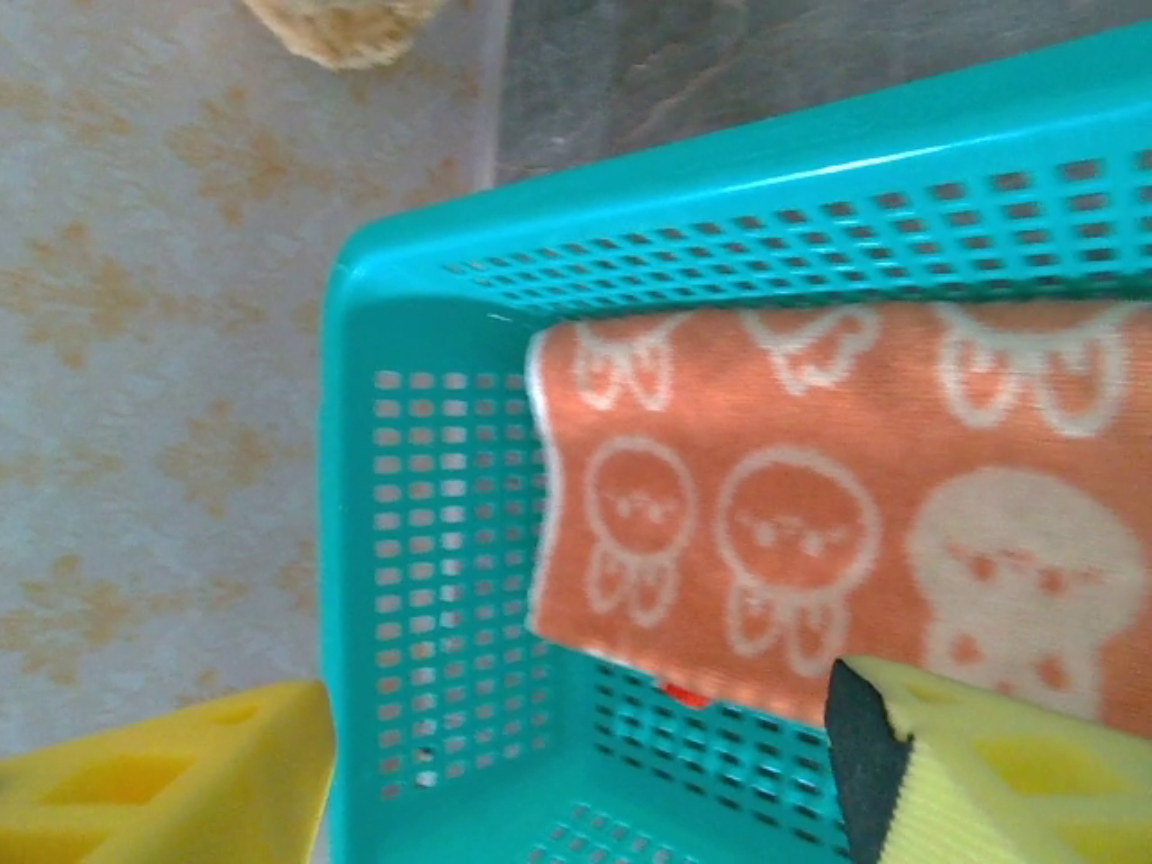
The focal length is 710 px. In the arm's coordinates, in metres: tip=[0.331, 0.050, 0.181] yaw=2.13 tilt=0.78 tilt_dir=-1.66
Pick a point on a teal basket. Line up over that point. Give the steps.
Teal basket: pixel (994, 180)
Spot straight below the gripper: (876, 550)
Offset right in the picture ≈ 0.037 m
Offset up in the picture ≈ 0.080 m
Picture right, in the arm's axes = (cos(yaw), sin(yaw)) = (cos(2.13), sin(2.13)) = (-0.531, 0.848)
Picture up, in the arm's axes = (-sin(yaw), cos(yaw)) = (-0.848, -0.531)
Move = offset right * picture right + offset up * picture up = 0.037 * (-0.531, 0.848) + 0.080 * (-0.848, -0.531) = (-0.087, -0.011) m
New position = tip + move = (0.331, 0.050) + (-0.087, -0.011) = (0.244, 0.039) m
Length of the move = sqrt((-0.087)^2 + (-0.011)^2) = 0.088 m
Lined up already (within 0.02 m)? 0.088 >= 0.02, so no
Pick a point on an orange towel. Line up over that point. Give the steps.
Orange towel: pixel (789, 490)
Spot straight below the gripper: (876, 550)
Offset right in the picture ≈ -0.025 m
Offset up in the picture ≈ 0.015 m
Picture right, in the arm's axes = (cos(yaw), sin(yaw)) = (cos(2.13), sin(2.13)) = (-0.531, 0.848)
Picture up, in the arm's axes = (-sin(yaw), cos(yaw)) = (-0.848, -0.531)
Move = offset right * picture right + offset up * picture up = -0.025 * (-0.531, 0.848) + 0.015 * (-0.848, -0.531) = (0.001, -0.029) m
New position = tip + move = (0.331, 0.050) + (0.001, -0.029) = (0.332, 0.021) m
Length of the move = sqrt(0.001^2 + (-0.029)^2) = 0.029 m
Lined up already (within 0.02 m)? 0.029 >= 0.02, so no
